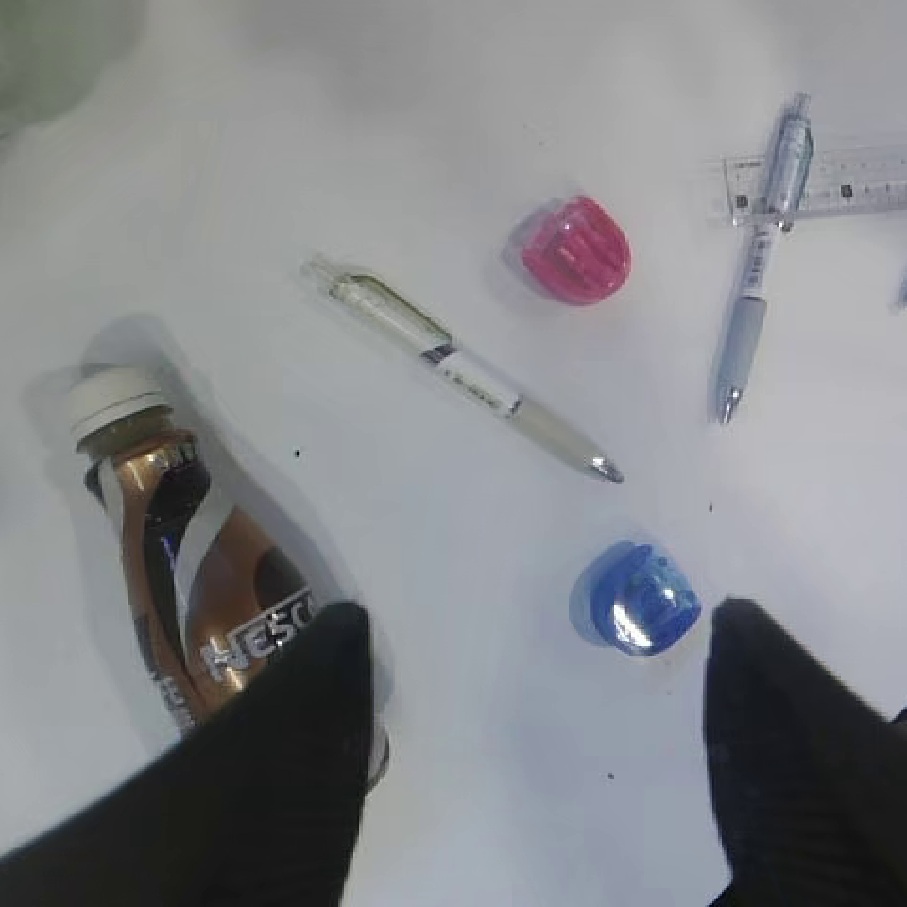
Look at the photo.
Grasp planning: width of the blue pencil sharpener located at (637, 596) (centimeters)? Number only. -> 4.1
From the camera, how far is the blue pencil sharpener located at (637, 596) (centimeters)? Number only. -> 36.6
